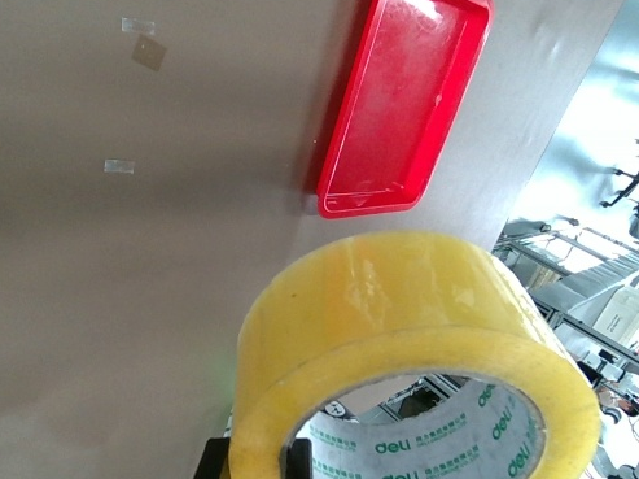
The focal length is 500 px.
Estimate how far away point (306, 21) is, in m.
0.569
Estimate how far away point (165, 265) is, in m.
0.618
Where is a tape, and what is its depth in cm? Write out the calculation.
Location: (377, 307)
Endpoints: (237, 380), (591, 392)
Span in pixels = √((591 − 237)² + (392 − 380)²) = 354 px
Actual span ≈ 9.9 cm
Distance from the camera = focal length × actual span / span in pixels = 500 × 9.9 / 354 = 14.0 cm
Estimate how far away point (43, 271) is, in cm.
51.2
